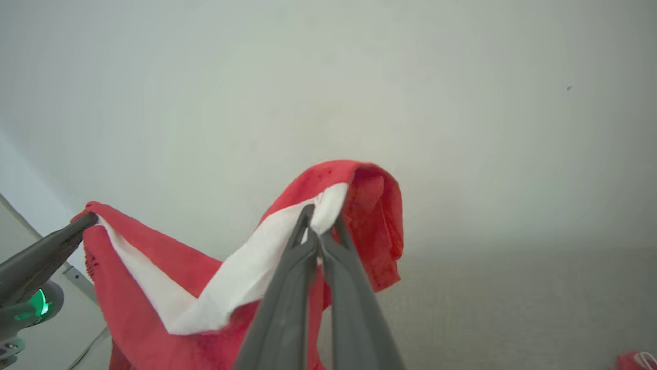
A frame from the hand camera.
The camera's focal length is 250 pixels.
What distance separates the point at column 446, row 110 from the camera?
Around 40.2 cm
Who's closer to the camera, the point at column 443, row 221 or the point at column 439, row 38?
The point at column 439, row 38
In this photo, does the point at column 422, row 355 lie less than 20 cm from the point the shot was taken from? True or false?
False
Tell me how far into the scene the point at column 197, row 89 sits, measured from the camera.
Around 46.2 cm
How far away does the point at column 395, row 67 sit from the point where this was shot?
Around 39.9 cm
